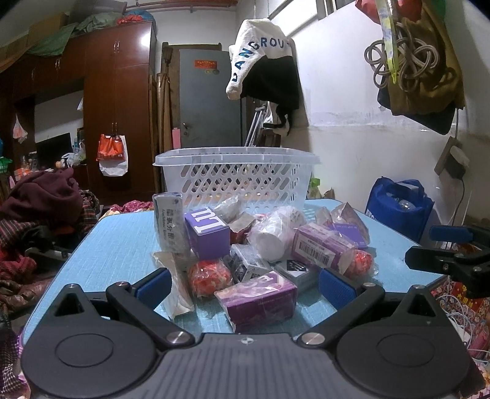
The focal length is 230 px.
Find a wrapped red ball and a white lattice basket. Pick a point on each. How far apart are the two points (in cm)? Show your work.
Wrapped red ball: at (209, 276), depth: about 22.2 cm
White lattice basket: at (236, 175), depth: about 36.5 cm
Difference across the image: about 12.9 cm
Depth difference = 36.5 - 22.2 = 14.3 cm
Distance = sqrt(difference across the image^2 + depth difference^2) = sqrt(12.9^2 + 14.3^2) = 19.3 cm
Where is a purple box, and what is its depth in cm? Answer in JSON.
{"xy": [258, 302], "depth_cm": 17.7}
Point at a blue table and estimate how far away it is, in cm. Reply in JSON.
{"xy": [107, 260], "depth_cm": 28.7}
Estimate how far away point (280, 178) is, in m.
0.379
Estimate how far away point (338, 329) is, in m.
0.063
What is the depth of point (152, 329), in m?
0.063
